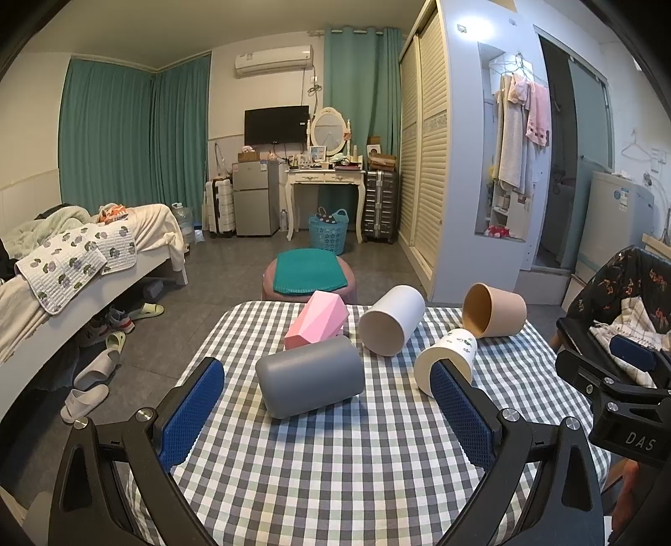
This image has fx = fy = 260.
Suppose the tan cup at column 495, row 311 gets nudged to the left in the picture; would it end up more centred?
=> Yes
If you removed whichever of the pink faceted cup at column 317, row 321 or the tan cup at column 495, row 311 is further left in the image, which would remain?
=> The tan cup
